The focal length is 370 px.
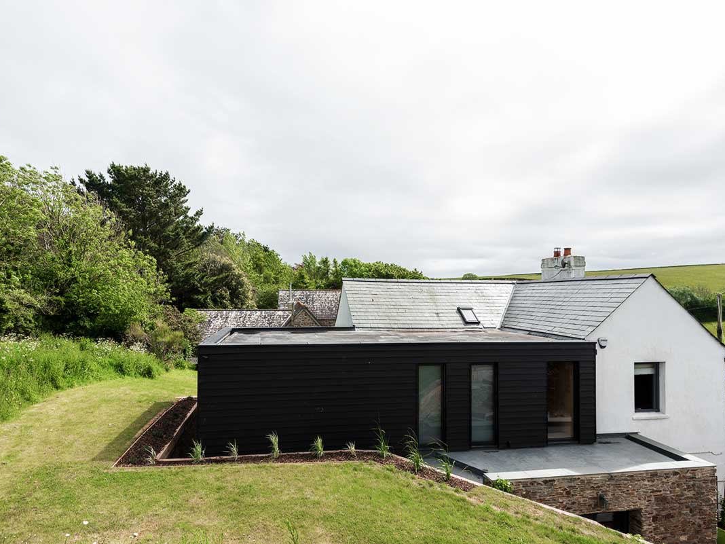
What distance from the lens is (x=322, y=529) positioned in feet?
17.7

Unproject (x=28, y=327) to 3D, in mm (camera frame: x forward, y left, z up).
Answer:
(17005, 14963, -2517)

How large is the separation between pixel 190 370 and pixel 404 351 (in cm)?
1689

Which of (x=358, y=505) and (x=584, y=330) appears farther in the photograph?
(x=584, y=330)

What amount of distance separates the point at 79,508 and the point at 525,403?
918 centimetres

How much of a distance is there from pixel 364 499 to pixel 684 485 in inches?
279

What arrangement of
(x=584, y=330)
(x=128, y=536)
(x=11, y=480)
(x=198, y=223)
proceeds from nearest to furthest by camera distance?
(x=128, y=536)
(x=11, y=480)
(x=584, y=330)
(x=198, y=223)

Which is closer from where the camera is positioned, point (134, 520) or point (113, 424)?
point (134, 520)

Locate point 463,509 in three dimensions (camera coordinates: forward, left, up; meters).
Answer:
(6.04, -1.70, -3.95)

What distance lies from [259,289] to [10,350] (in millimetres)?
36452

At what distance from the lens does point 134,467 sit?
24.6 ft

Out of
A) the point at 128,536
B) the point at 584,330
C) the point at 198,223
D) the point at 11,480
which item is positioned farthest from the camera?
the point at 198,223

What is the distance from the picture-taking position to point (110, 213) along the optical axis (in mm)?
22084

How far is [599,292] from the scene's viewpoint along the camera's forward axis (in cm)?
1100

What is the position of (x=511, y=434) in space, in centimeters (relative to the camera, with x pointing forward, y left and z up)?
(908, -376, -408)

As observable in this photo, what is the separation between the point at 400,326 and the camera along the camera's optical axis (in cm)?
1339

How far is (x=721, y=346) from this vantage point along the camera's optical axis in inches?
402

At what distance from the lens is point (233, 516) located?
5706 millimetres

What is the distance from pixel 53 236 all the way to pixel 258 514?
19.4 meters

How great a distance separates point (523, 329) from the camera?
12.8 m

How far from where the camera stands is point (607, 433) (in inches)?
378

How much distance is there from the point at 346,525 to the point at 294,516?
832mm

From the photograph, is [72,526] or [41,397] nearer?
[72,526]
